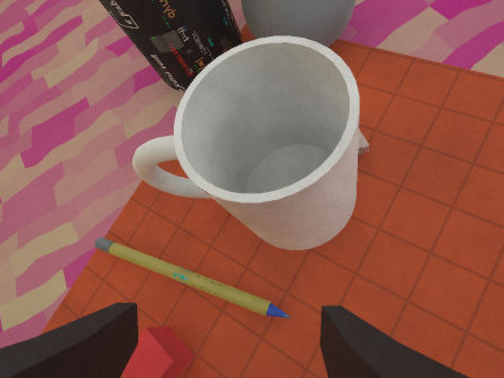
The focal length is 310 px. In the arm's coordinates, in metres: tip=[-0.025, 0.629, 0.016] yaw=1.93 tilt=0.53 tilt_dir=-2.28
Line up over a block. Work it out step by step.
Block: at (157, 361)
Spot straight below the gripper: (270, 320)
Error right in the image: about -0.050 m
Error up in the image: about -0.019 m
Image right, in the arm's axes = (cos(yaw), sin(yaw)) = (cos(1.93), sin(1.93)) = (-0.352, 0.936)
Image up, in the arm's axes = (-sin(yaw), cos(yaw)) = (-0.936, -0.352)
Move = error right * image right + error up * image up = -0.050 * (-0.352, 0.936) + (-0.019) * (-0.936, -0.352) = (0.035, -0.040) m
New position = tip + move = (-0.025, 0.629) + (0.035, -0.040) = (0.010, 0.589) m
Length of the move = sqrt(0.035^2 + (-0.040)^2) = 0.053 m
Lined up before moving (within 0.02 m)? 0.053 >= 0.02, so no
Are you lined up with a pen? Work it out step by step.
Pen: at (191, 279)
Spot straight below the gripper: (270, 320)
Error right in the image: about -0.043 m
Error up in the image: about 0.022 m
Image right, in the arm's axes = (cos(yaw), sin(yaw)) = (cos(1.93), sin(1.93)) = (-0.352, 0.936)
Image up, in the arm's axes = (-sin(yaw), cos(yaw)) = (-0.936, -0.352)
Move = error right * image right + error up * image up = -0.043 * (-0.352, 0.936) + 0.022 * (-0.936, -0.352) = (-0.005, -0.048) m
New position = tip + move = (-0.025, 0.629) + (-0.005, -0.048) = (-0.030, 0.581) m
Length of the move = sqrt((-0.005)^2 + (-0.048)^2) = 0.048 m
Lined up (within 0.02 m)? 0.048 >= 0.02, so no
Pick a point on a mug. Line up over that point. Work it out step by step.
Mug: at (268, 141)
Spot straight below the gripper: (270, 320)
Error right in the image: about 0.002 m
Error up in the image: about 0.096 m
Image right, in the arm's axes = (cos(yaw), sin(yaw)) = (cos(1.93), sin(1.93)) = (-0.352, 0.936)
Image up, in the arm's axes = (-sin(yaw), cos(yaw)) = (-0.936, -0.352)
Move = error right * image right + error up * image up = 0.002 * (-0.352, 0.936) + 0.096 * (-0.936, -0.352) = (-0.091, -0.032) m
New position = tip + move = (-0.025, 0.629) + (-0.091, -0.032) = (-0.116, 0.597) m
Length of the move = sqrt((-0.091)^2 + (-0.032)^2) = 0.096 m
Lined up before moving (within 0.02 m)? 0.096 >= 0.02, so no
